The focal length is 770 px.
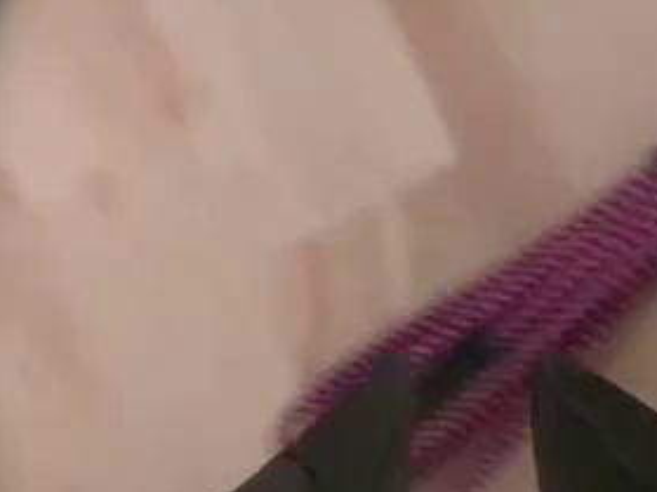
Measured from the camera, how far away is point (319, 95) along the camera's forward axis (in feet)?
0.482

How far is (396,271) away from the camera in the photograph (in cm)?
14.0

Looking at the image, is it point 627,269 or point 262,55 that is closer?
point 627,269

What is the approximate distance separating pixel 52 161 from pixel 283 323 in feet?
0.214

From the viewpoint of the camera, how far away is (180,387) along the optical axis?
15.8 centimetres

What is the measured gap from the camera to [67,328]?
17.0cm

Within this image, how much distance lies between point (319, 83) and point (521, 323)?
0.198 ft

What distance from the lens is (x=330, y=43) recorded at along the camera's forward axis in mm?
146

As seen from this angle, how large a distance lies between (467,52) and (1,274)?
114 millimetres

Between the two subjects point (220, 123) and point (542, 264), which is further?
point (220, 123)

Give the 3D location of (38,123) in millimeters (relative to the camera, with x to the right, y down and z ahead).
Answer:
(-63, -27, 174)

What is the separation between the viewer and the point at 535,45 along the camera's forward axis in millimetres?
130

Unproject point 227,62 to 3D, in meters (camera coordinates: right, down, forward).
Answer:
(-0.020, -0.036, 0.155)

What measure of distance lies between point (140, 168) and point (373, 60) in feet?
0.179

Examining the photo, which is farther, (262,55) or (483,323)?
(262,55)

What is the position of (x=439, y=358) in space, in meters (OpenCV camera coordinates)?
(0.019, 0.019, 0.125)

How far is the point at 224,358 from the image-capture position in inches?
6.07

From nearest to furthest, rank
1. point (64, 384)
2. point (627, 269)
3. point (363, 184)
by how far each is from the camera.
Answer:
1. point (627, 269)
2. point (363, 184)
3. point (64, 384)

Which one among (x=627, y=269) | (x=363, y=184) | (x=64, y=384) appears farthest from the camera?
(x=64, y=384)

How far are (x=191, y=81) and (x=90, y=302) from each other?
52 mm

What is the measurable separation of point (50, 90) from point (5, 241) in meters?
0.035

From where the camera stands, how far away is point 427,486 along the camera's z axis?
0.429 ft

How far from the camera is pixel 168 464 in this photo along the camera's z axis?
0.159 metres
